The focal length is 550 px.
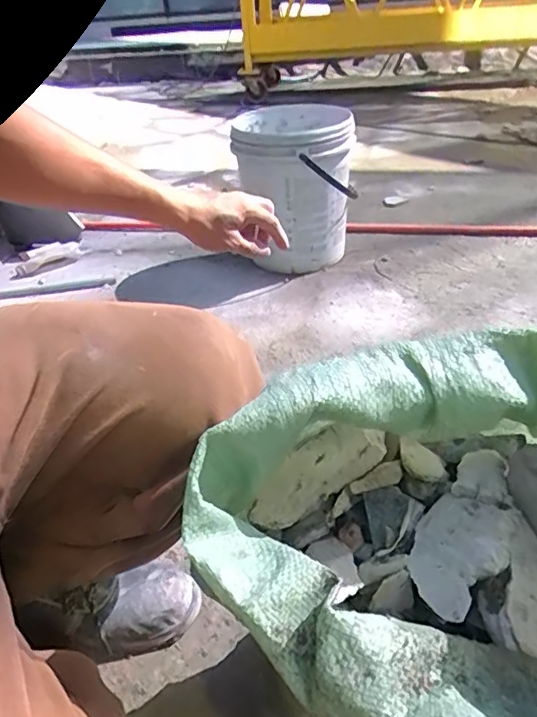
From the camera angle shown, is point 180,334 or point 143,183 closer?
point 180,334

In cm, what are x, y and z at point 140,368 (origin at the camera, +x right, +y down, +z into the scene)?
(-8.7, 0.7, 37.1)

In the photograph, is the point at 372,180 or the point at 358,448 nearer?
the point at 358,448

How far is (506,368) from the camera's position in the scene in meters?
0.337

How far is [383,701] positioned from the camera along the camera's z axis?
0.802 ft

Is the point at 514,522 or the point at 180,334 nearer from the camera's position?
the point at 514,522

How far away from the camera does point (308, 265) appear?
138.5 cm

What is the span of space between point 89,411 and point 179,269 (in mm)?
1163

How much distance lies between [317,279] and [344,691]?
1186 mm

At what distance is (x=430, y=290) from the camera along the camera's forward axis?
1292 millimetres

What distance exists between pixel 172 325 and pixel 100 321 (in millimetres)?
59

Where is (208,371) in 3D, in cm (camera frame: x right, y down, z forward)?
(-4.1, 0.9, 37.6)

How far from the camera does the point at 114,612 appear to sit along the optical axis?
0.596m

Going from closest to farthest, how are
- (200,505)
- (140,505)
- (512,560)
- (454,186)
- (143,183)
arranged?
(200,505)
(512,560)
(140,505)
(143,183)
(454,186)

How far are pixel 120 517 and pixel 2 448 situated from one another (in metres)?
0.094

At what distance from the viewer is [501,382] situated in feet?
1.082

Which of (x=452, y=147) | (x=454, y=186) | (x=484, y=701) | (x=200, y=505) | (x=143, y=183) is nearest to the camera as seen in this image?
(x=484, y=701)

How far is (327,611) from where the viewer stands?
10.37 inches

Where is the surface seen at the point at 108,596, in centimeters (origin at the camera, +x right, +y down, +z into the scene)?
(-17.7, 26.4, 60.4)

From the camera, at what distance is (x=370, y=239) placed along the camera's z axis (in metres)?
1.549

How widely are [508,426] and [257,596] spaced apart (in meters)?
0.211

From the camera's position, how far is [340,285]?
1.346m

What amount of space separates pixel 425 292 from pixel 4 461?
3.604ft
